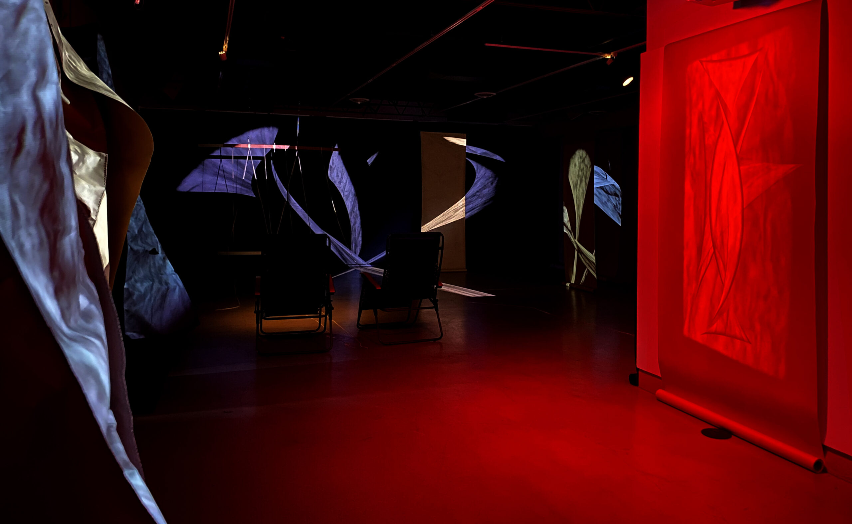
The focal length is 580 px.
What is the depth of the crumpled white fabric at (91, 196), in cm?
87.6
